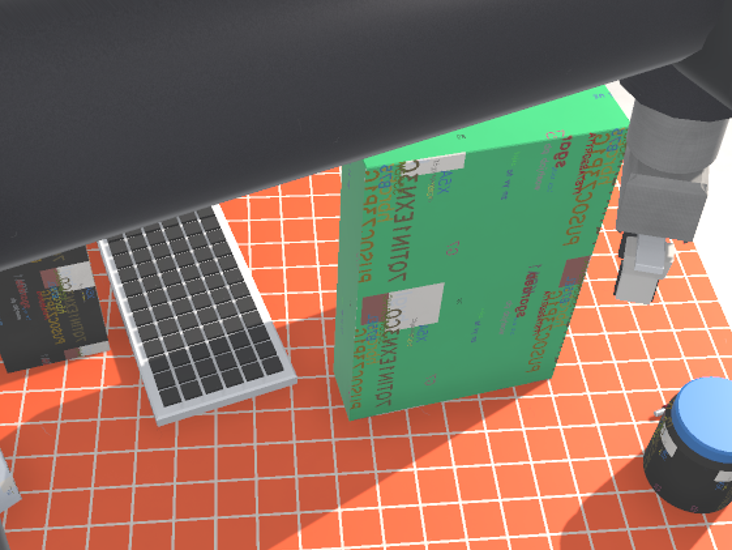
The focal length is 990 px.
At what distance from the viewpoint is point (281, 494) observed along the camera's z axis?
32.67 inches

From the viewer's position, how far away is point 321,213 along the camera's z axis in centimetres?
105.0

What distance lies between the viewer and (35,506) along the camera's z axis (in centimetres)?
81.1

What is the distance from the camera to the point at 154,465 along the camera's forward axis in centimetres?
84.2

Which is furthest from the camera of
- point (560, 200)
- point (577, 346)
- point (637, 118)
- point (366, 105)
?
point (577, 346)

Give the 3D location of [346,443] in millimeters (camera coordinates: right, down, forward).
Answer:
(-17, 147, 866)

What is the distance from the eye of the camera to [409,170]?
0.665 meters

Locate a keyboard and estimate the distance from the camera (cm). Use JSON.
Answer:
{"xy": [193, 315], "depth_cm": 92.9}

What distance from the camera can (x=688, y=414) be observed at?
2.588 feet

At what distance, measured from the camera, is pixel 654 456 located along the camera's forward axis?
2.727 feet

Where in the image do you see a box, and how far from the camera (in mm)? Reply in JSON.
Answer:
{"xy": [470, 254], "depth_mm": 751}

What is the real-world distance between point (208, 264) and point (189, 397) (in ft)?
0.514

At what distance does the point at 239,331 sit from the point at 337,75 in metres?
0.613

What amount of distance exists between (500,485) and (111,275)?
420 mm

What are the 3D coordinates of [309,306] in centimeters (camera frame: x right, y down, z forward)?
(-5.5, 3.0, 96.6)

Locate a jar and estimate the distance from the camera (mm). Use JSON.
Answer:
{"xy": [706, 444], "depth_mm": 771}

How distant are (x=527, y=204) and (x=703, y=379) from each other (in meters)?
0.226

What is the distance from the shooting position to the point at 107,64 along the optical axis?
11.42 inches

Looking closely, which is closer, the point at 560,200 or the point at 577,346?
the point at 560,200

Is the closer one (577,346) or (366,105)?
(366,105)
